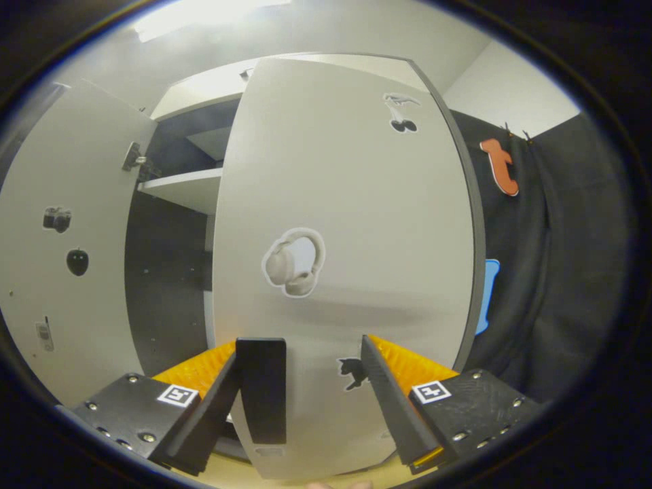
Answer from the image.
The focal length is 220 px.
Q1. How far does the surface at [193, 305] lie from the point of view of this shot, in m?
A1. About 0.439m.

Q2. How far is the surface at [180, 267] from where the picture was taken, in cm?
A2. About 39.8cm.

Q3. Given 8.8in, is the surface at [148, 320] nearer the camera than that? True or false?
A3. False.

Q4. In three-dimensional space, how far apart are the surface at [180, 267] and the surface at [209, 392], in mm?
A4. About 425mm.

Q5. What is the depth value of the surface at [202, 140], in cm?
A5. About 37.6cm.

